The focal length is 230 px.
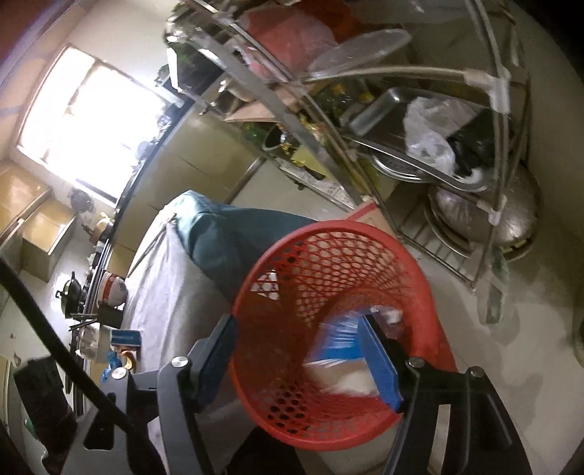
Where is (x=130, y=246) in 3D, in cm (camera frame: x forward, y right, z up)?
(147.3, -134.7, 9.2)

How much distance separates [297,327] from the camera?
0.338m

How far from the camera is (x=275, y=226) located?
1.482 ft

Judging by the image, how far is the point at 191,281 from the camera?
0.932 feet

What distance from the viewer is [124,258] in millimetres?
1364

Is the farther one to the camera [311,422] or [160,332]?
[160,332]

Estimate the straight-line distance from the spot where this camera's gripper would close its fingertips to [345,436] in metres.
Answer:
0.124

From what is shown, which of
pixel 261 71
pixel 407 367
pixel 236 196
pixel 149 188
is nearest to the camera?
pixel 407 367

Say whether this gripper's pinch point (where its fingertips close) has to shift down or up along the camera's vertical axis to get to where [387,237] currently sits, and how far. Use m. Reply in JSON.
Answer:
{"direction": "up", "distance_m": 0.055}

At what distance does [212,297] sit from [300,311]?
0.138 meters

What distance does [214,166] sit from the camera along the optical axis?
147.1 centimetres

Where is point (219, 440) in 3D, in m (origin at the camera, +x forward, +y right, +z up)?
(0.215, -0.102, -0.245)

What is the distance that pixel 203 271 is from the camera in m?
0.299

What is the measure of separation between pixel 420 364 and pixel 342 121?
2.021ft

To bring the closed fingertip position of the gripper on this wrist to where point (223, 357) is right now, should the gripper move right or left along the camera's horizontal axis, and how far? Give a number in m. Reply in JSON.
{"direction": "left", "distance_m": 0.034}

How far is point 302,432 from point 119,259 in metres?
1.745

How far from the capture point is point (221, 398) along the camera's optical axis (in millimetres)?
240

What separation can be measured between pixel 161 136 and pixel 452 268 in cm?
178.7

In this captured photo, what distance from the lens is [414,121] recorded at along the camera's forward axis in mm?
290

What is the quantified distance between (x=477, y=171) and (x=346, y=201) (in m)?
0.510

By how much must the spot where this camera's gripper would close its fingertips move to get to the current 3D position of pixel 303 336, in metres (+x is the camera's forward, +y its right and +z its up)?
(0.205, 0.011, -0.086)

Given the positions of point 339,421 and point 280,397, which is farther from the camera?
point 280,397

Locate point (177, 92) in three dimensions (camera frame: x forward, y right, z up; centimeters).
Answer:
(113.1, -85.7, 119.7)

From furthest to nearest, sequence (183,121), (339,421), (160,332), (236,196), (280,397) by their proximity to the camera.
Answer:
(236,196), (183,121), (160,332), (280,397), (339,421)

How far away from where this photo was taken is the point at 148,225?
1467 mm

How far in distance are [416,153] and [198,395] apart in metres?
0.373

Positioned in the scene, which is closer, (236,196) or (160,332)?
(160,332)
